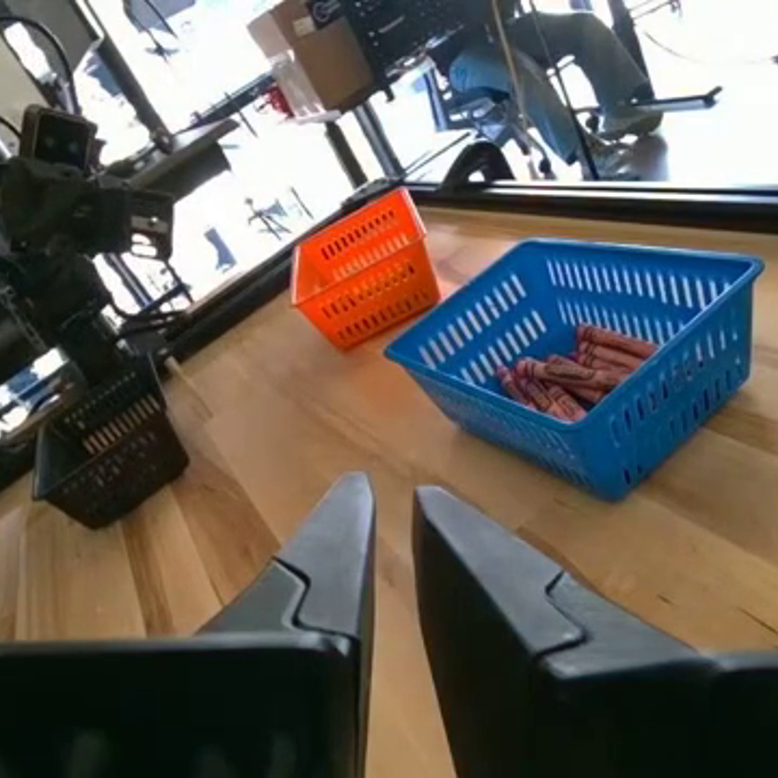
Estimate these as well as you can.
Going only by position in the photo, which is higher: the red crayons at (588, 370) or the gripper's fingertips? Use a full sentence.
The red crayons at (588, 370) is higher in the photo.
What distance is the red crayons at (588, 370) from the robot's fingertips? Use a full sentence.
Measured at the fingertips, my distance to the red crayons at (588, 370) is 269 mm.
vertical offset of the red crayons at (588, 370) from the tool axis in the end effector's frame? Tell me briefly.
It's 59 mm down in the gripper's frame.
